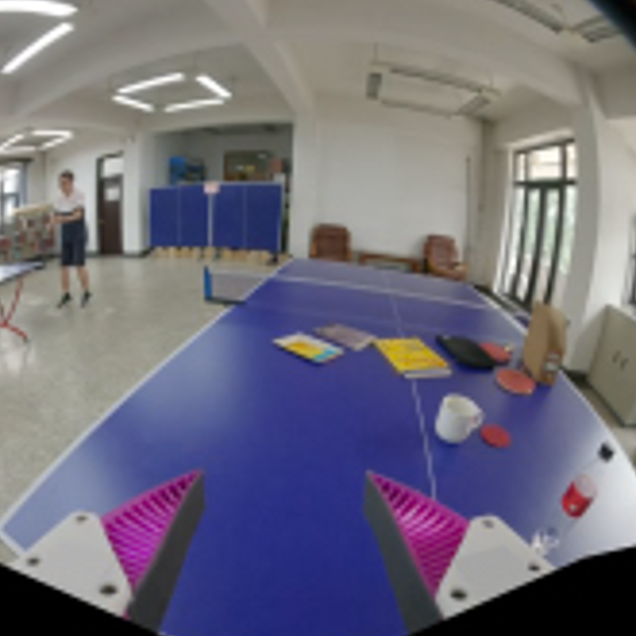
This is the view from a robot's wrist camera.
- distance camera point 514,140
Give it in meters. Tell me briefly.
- That's 4.53 m.
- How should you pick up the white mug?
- Grip it gently by its handle or around its sides, keeping it upright in case there is something inside.
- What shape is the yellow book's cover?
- The yellow book's cover is rectangular.
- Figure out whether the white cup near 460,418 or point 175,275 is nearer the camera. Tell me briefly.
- The white cup near 460,418 is nearer.
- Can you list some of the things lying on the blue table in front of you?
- Books, a mug, paddles, a paper bag
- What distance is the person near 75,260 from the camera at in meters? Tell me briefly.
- 3.76 m from the camera.
